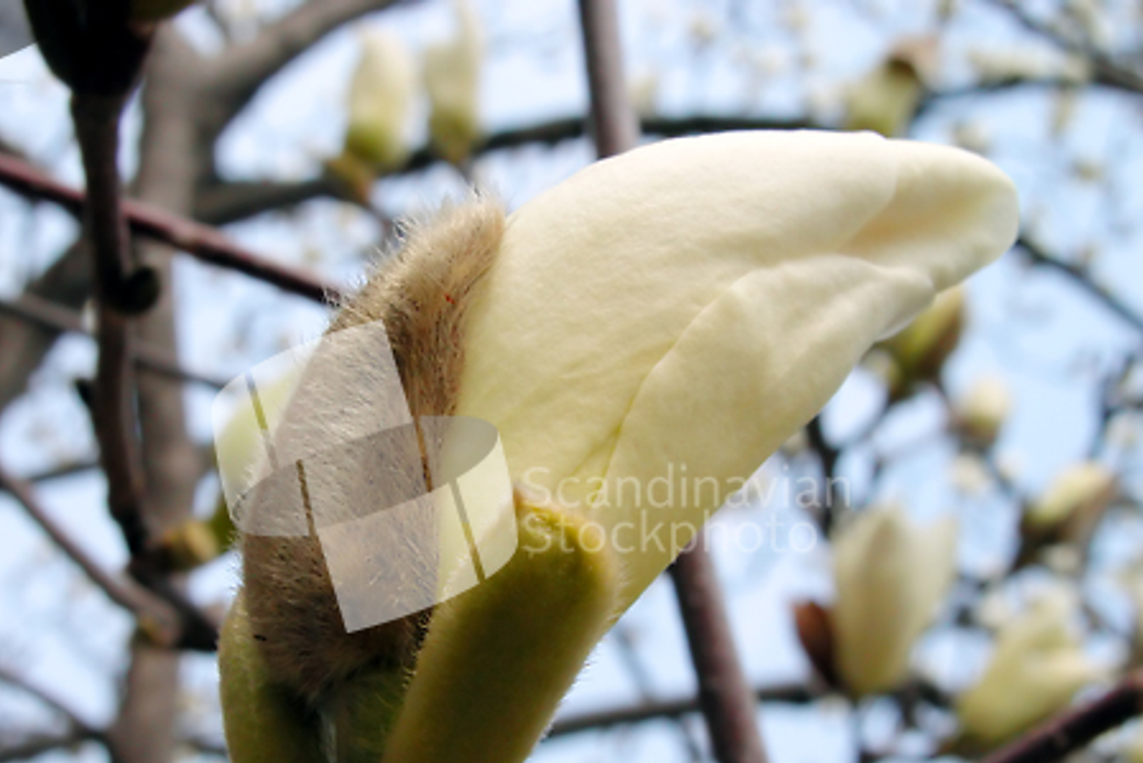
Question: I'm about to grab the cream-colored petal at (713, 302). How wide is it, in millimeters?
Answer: 21 mm

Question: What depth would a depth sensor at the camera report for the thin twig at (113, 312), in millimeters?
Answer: 163 mm

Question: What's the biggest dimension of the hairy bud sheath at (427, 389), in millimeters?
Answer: 34 mm

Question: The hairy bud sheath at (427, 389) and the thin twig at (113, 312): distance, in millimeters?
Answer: 63 mm

